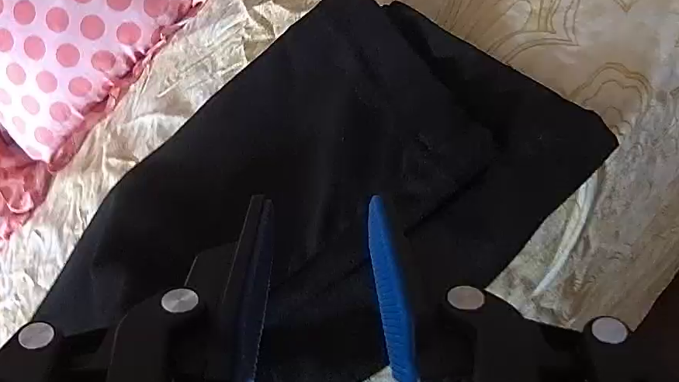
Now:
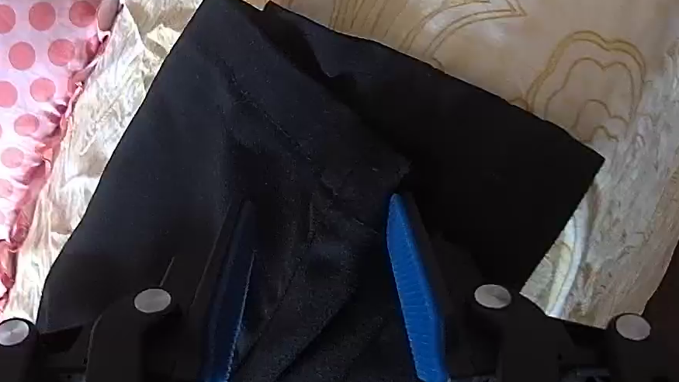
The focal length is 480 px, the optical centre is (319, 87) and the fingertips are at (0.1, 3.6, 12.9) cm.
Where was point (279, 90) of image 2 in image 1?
[395, 65]
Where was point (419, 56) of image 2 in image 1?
[500, 59]
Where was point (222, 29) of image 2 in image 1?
[355, 11]
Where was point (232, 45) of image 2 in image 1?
[362, 24]
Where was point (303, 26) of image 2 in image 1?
[420, 21]
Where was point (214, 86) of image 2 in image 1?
[340, 52]
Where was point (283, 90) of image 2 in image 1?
[398, 65]
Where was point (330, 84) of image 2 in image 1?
[436, 67]
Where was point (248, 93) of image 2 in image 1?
[372, 62]
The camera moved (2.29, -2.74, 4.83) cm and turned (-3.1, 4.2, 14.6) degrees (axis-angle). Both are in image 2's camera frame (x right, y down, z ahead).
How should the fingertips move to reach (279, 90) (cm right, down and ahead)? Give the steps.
In image 1: (395, 65)
Lens distortion: small
Without the rotation = (395, 65) rotated by (3.1, -4.2, -14.6) degrees = (349, 25)
Disparity in x = 349 - 279 = 70 px
Pixels from centre = 349 - 319 = 30 px
Depth = (focal length × move right - pixels from centre × move ahead) / disparity = (480 × 2.29 - 30 × 4.83) / 70 = (1099.2 - 144.9) / 70 = 954.3 / 70 = 13.6 cm
Right of the camera = (x - centre x) × depth / focal length = (279 - 319) × 13.6 / 480 = -1.1 cm
Down from the camera = (y - centre y) × depth / focal length = (90 - 87) × 13.6 / 480 = 0.1 cm
Offset = (right, down, depth) - fingertips = (-1.1, 0.1, 13.6) - (0.1, 3.6, 12.9) = (-1.2, -3.5, 0.7) cm
Would closing now pinch that exact spot? no
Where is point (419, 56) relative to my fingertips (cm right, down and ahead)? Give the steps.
In image 1: (500, 59)
Lens distortion: too large to triangulate
Estimated depth ≈ 13.6 cm
Right of the camera = (x - centre x) × depth / focal length = (419 - 319) × 13.6 / 480 = 2.8 cm
Down from the camera = (y - centre y) × depth / focal length = (56 - 87) × 13.6 / 480 = -0.9 cm
Offset = (right, down, depth) - fingertips = (2.8, -0.9, 13.6) - (0.1, 3.6, 12.9) = (2.7, -4.5, 0.7) cm
Would closing now pinch that exact spot? no
